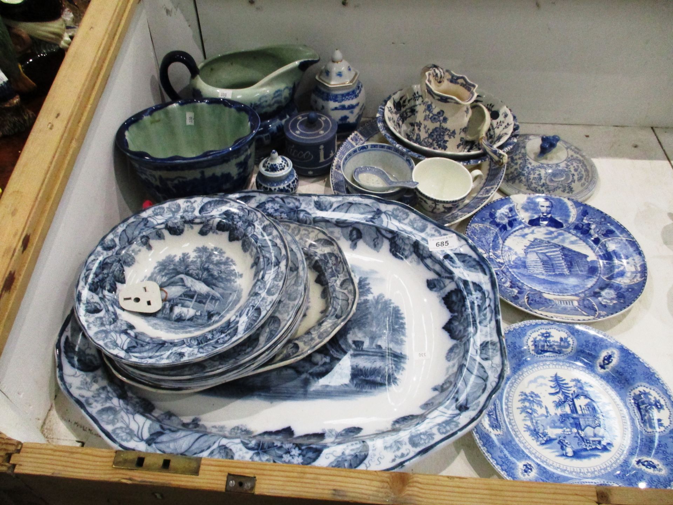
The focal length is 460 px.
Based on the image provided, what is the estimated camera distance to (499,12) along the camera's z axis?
1.03 m

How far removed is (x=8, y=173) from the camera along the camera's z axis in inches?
26.4

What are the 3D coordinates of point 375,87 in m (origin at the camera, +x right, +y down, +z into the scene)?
(0.10, -0.43, 1.20)

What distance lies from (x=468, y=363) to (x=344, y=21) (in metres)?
0.82

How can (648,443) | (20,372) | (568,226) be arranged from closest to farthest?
(20,372)
(648,443)
(568,226)

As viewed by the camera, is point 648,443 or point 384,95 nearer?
point 648,443

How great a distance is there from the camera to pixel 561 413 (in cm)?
75

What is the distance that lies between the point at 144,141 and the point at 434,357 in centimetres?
68

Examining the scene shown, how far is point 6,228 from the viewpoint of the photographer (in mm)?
559

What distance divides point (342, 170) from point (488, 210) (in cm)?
33

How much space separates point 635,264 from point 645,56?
21.3 inches

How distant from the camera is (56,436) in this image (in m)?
0.65

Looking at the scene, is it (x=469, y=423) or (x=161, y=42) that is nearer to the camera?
(x=469, y=423)

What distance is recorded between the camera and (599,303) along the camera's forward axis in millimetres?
850

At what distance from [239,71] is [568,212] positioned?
2.74ft

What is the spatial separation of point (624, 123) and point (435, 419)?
3.49 feet

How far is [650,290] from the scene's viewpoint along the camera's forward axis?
0.91 meters

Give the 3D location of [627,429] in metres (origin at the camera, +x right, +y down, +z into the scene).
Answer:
(0.46, 0.28, 0.72)

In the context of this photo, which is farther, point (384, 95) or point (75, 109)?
point (384, 95)

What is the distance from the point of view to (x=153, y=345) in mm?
593

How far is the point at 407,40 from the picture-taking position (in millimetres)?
1095

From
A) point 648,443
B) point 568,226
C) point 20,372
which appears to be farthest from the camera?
point 568,226

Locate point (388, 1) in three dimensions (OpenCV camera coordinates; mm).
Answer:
(117, -561, 1030)
